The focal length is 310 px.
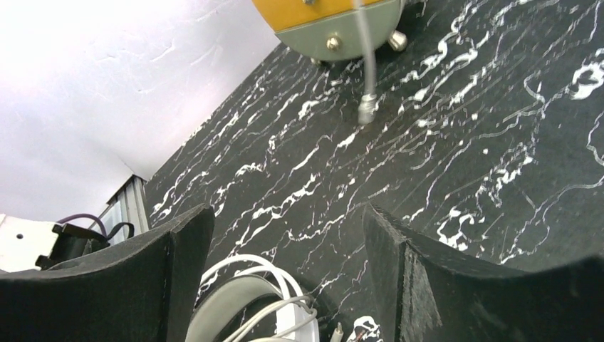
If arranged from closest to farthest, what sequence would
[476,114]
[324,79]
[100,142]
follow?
1. [476,114]
2. [324,79]
3. [100,142]

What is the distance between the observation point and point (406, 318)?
0.294ft

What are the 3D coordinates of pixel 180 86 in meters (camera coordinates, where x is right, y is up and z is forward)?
(-0.278, 0.200, 0.701)

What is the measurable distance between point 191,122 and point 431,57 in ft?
1.76

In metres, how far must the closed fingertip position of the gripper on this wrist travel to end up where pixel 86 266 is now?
0.09

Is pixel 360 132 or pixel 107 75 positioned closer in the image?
pixel 360 132

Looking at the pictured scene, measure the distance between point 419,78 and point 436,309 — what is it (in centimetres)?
40.0

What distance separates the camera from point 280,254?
38.3 cm

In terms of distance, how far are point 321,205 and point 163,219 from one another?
0.35 metres

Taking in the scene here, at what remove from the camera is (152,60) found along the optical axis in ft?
2.13

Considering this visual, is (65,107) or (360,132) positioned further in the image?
(65,107)

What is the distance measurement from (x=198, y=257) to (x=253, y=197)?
345mm

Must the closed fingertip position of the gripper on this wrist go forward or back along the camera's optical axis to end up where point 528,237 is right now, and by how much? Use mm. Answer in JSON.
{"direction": "forward", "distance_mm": 103}

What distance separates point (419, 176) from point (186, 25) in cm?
58.1

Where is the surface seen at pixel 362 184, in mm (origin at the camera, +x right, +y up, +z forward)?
(72, -13, 372)

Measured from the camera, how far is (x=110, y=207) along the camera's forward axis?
745 millimetres

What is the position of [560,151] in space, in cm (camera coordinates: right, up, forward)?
(23.1, 2.0, 27.3)

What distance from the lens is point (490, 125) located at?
323 mm

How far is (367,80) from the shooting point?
0.47 meters

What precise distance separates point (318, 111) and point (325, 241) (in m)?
0.22

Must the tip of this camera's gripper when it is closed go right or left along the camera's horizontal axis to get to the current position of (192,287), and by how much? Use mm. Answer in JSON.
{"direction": "left", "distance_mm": 35}

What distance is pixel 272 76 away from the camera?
641 mm

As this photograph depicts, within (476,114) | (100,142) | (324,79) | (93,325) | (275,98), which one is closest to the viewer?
(93,325)

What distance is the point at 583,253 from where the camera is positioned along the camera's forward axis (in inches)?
8.99

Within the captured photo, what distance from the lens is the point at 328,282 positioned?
328 mm

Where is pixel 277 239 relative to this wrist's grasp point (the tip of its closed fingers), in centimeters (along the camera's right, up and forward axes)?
(-2.5, -6.7, 25.1)

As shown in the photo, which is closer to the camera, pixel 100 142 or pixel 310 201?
pixel 310 201
